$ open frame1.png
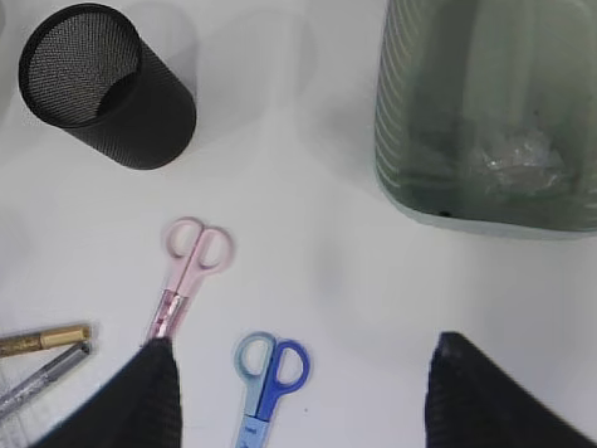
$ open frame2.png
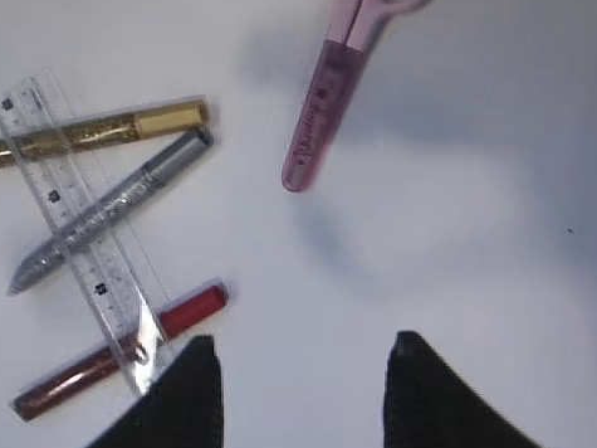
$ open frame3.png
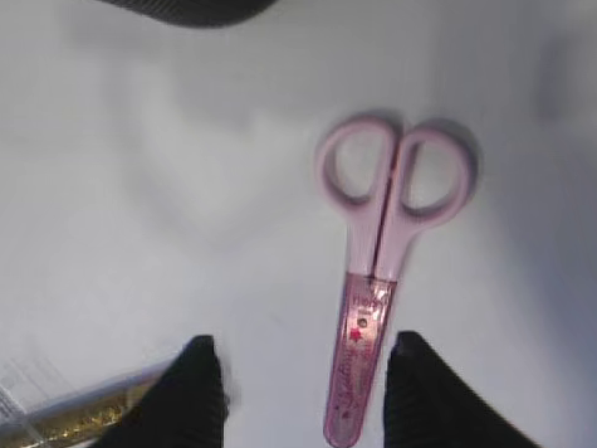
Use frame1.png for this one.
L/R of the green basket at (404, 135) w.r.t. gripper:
Right
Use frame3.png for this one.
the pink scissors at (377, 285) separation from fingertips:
10.3 centimeters
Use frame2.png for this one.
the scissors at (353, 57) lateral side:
Right
